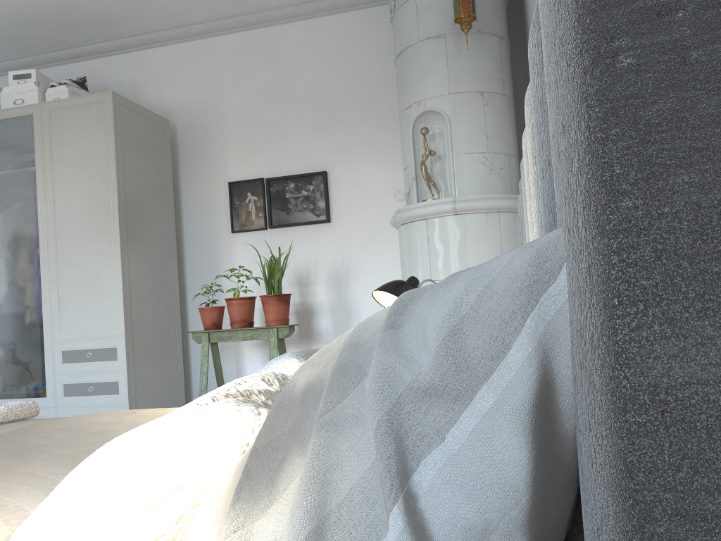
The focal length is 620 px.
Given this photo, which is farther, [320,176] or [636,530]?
[320,176]

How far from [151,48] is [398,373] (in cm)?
453

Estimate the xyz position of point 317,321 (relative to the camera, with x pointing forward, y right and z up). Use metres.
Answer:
(4.01, -0.27, -0.25)

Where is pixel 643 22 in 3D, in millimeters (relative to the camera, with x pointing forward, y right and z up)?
(271, 123, 112)

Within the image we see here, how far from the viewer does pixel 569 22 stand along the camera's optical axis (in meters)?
0.29

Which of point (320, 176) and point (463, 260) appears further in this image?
point (320, 176)

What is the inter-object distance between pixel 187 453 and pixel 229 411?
0.20 feet

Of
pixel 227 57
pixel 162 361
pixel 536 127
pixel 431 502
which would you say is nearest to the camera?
pixel 431 502

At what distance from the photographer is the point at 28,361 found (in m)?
5.57

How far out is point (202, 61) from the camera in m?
4.25

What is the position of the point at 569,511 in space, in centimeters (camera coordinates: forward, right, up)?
(41, 14, -15)

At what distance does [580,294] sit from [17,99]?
4.36 metres

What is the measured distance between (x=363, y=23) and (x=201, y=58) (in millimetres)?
1146

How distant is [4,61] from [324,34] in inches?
94.4

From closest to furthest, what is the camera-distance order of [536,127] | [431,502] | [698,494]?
[698,494]
[431,502]
[536,127]

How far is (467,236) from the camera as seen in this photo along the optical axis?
3.03 metres

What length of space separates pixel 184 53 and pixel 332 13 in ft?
3.52

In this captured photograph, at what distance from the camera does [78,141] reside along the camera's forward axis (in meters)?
3.61

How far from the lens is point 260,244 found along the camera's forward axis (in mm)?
4116

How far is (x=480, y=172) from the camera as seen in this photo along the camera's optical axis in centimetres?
310

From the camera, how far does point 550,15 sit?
33cm

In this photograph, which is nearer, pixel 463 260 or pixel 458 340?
pixel 458 340

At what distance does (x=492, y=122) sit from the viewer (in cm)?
313
